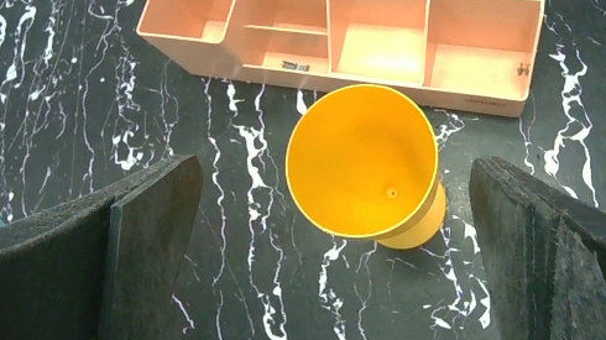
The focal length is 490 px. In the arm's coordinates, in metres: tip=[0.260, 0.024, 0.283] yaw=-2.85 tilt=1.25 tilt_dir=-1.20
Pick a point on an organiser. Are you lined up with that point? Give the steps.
Organiser: at (241, 9)
Where the gripper would land if it went straight down: (414, 240)
Gap right in the image: about -0.130 m
Gap up in the image: about 0.187 m
Image right, in the arm's axes = (cos(yaw), sin(yaw)) = (cos(-2.85), sin(-2.85)) = (-0.958, -0.287)
Image up, in the arm's axes = (-sin(yaw), cos(yaw)) = (0.287, -0.958)
Move = gap right * image right + gap up * image up = -0.130 * (-0.958, -0.287) + 0.187 * (0.287, -0.958) = (0.178, -0.142) m
New position = tip + move = (0.260, 0.024) + (0.178, -0.142) = (0.438, -0.118) m
Distance to move = sqrt(0.178^2 + (-0.142)^2) = 0.228 m
Lined up (within 0.02 m)? 0.228 >= 0.02, so no
